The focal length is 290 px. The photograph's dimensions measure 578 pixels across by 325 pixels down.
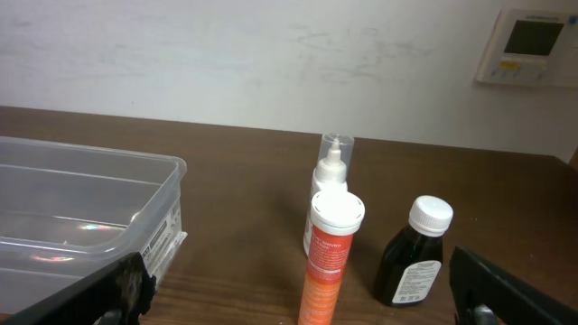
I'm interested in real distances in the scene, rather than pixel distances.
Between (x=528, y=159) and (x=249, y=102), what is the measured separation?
1.922 feet

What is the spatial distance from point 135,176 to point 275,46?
1.203ft

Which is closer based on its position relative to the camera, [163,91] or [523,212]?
[523,212]

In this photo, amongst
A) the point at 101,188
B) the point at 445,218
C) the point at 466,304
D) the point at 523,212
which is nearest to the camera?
the point at 466,304

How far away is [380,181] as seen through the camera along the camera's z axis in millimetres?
474

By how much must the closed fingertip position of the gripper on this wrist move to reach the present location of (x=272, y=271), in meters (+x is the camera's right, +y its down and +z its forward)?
(-0.014, 0.079, 0.210)

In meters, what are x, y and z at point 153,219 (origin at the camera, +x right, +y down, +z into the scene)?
(-0.105, 0.046, 0.229)

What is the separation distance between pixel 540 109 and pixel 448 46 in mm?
241

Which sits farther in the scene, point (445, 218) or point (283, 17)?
point (283, 17)

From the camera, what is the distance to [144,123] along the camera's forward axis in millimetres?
608

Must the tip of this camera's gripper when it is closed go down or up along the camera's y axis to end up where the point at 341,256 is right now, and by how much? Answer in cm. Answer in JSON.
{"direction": "down", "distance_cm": 2.8}

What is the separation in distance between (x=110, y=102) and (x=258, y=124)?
12.56 inches

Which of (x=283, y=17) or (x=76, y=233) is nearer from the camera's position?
(x=76, y=233)

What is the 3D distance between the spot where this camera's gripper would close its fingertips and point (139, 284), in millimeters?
43

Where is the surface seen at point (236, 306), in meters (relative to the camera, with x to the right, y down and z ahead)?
(-0.046, 0.133, 0.267)

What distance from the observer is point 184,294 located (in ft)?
0.898

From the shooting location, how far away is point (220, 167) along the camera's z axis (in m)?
0.477

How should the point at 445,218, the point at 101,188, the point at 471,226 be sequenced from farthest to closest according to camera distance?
1. the point at 471,226
2. the point at 101,188
3. the point at 445,218

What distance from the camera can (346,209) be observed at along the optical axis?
0.599 ft

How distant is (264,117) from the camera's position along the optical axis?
619mm

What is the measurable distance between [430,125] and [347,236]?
515 millimetres

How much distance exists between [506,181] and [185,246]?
0.533m

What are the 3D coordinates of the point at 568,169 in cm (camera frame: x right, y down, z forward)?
(55.1, 1.5, 56.7)

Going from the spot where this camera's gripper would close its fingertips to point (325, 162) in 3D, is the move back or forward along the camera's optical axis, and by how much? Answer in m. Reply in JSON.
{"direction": "forward", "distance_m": 0.180}

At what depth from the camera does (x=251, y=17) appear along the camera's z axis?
0.532 meters

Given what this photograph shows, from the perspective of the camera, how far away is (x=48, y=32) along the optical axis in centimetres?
56.1

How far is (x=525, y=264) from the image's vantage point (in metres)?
0.338
